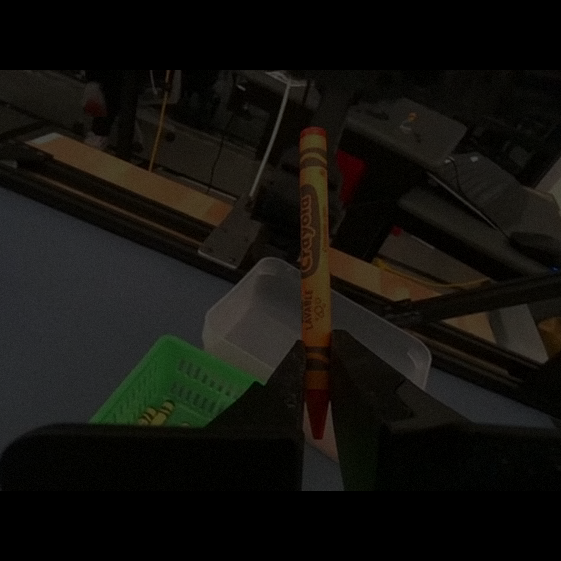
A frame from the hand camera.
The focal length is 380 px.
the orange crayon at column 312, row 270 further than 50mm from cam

yes

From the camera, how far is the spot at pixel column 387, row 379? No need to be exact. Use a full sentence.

The distance between the camera and the spot at pixel column 387, row 379 comes out to 75mm.

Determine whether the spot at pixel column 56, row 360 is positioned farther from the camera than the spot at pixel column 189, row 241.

no

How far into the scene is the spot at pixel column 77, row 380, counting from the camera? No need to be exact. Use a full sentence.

The scene depth at the spot at pixel column 77, row 380 is 289mm.

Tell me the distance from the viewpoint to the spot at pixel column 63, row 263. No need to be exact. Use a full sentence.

The distance from the camera to the spot at pixel column 63, row 263 is 375mm.

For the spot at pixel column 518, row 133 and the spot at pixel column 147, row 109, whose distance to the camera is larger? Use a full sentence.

In terms of distance to the camera, between the spot at pixel column 518, row 133 and the spot at pixel column 147, row 109 the larger belongs to the spot at pixel column 518, row 133.

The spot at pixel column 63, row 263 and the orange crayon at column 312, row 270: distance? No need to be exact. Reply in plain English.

Straight-line distance, the spot at pixel column 63, row 263 to the orange crayon at column 312, row 270: 356mm.

